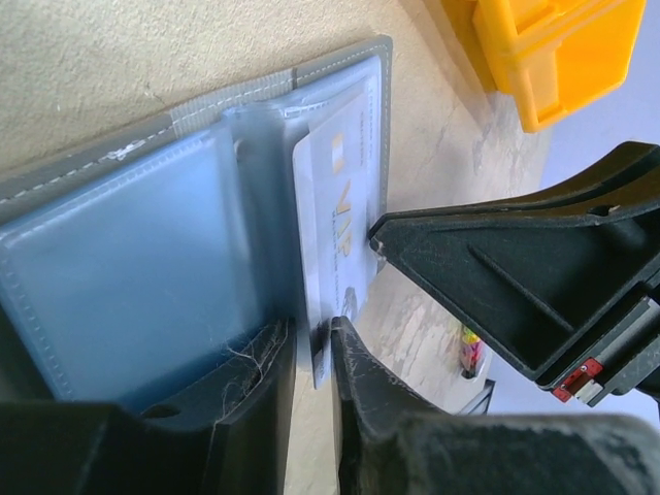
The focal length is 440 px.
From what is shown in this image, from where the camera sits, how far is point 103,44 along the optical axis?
0.280 ft

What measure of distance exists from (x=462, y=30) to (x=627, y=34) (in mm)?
132

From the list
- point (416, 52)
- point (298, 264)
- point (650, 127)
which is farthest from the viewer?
point (650, 127)

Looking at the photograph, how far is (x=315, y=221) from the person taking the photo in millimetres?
125

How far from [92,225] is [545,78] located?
10.35 inches

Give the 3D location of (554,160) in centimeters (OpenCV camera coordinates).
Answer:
(32.4, -12.6, 63.5)

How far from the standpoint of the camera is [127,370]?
0.09 m

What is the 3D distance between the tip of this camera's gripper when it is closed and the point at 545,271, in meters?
0.09

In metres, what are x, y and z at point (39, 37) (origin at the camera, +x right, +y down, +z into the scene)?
(-0.050, -0.036, 0.076)

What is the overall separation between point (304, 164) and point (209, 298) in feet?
0.14

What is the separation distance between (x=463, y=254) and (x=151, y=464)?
140 mm

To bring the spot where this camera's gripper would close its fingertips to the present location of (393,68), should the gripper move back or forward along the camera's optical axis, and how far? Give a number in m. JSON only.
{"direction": "forward", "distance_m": 0.036}

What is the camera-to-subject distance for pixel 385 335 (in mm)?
250

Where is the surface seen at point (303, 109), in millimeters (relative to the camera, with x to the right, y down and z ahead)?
(-7, -36, 115)

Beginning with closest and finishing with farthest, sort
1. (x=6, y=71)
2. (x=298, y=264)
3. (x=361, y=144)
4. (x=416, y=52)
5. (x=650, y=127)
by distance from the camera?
(x=6, y=71)
(x=298, y=264)
(x=361, y=144)
(x=416, y=52)
(x=650, y=127)

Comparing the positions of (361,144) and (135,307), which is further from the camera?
(361,144)

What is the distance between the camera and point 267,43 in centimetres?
12.1

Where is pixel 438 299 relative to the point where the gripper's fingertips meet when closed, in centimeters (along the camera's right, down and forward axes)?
(4.8, -0.6, 2.1)

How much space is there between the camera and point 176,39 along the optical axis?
3.85 inches

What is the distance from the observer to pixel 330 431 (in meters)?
0.22

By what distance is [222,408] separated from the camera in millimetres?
73

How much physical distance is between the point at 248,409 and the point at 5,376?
0.155 ft

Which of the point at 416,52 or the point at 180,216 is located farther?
the point at 416,52

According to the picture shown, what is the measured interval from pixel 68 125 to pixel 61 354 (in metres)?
0.04

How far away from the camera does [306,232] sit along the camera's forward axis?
0.399 feet

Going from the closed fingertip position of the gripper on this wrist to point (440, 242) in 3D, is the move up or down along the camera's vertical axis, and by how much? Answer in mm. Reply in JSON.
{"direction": "up", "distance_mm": 28}
